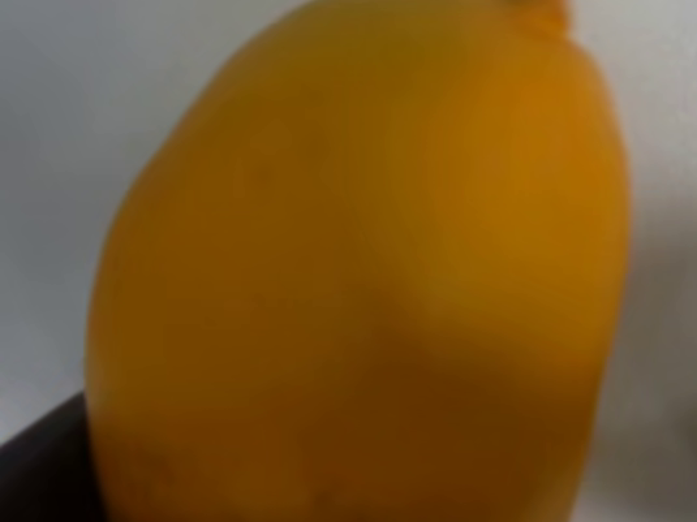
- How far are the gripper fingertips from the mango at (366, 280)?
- Around 56 mm.
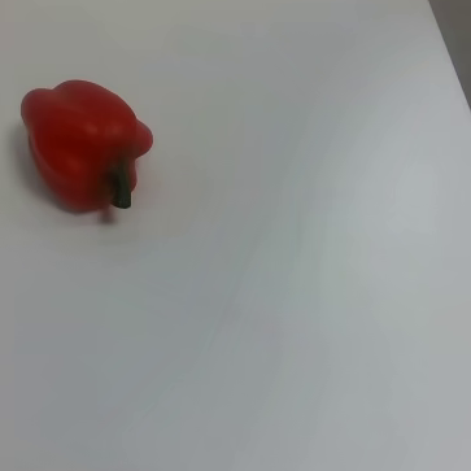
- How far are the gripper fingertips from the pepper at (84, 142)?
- Around 307 mm.
